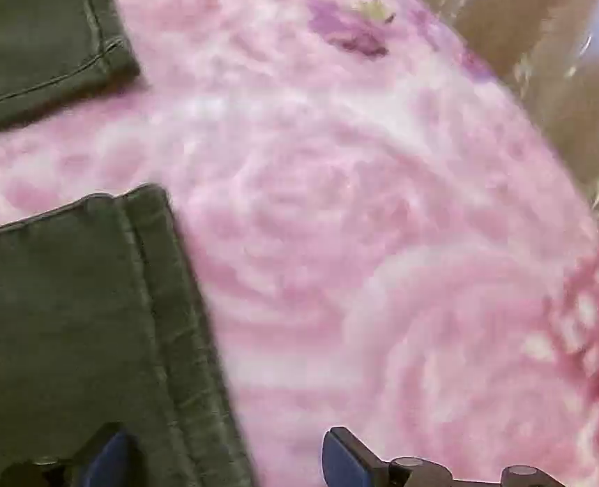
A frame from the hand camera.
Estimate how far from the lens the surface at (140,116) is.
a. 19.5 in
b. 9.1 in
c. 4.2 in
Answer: b
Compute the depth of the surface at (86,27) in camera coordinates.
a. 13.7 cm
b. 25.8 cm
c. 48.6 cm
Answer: b
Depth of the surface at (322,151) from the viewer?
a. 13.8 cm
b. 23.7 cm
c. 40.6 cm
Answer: b
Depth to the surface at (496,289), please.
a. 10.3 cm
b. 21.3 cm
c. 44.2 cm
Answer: b
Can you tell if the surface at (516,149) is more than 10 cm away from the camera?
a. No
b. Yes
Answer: b
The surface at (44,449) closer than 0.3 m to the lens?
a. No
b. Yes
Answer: b
